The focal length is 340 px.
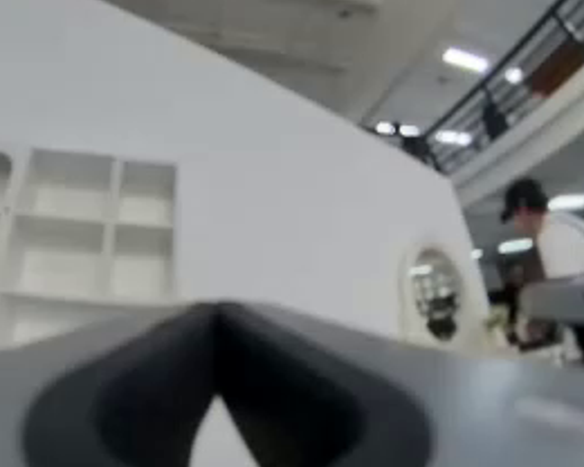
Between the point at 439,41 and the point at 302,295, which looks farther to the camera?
the point at 439,41

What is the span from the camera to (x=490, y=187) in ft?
14.514

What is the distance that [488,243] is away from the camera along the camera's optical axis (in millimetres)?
6380

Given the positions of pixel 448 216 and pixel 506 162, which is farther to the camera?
pixel 506 162

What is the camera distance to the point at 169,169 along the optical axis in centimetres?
146.0

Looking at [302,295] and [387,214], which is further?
[387,214]

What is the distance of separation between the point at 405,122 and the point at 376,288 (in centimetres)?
674.7

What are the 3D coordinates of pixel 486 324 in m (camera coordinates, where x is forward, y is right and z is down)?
(2.191, 1.245, 0.620)

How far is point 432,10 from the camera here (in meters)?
4.700

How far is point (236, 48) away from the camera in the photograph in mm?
5493

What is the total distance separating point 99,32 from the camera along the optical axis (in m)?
1.722

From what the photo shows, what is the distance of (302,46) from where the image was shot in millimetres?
5956

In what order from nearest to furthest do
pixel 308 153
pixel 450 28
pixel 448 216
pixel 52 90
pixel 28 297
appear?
pixel 28 297 < pixel 52 90 < pixel 308 153 < pixel 448 216 < pixel 450 28

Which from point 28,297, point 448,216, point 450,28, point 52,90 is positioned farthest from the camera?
point 450,28

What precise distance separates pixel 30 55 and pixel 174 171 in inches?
50.79

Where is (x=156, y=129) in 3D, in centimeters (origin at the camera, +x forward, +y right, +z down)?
(169.1, -74.1, -55.8)

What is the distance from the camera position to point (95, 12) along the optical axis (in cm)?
175.8

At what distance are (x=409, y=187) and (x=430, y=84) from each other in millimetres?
5575

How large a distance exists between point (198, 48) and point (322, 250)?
1.565m

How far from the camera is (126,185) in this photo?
1.534 m

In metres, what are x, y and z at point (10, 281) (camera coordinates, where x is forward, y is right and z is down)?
(1.096, -1.093, 0.264)

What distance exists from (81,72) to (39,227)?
1024mm

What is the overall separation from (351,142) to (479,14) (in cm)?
513.8
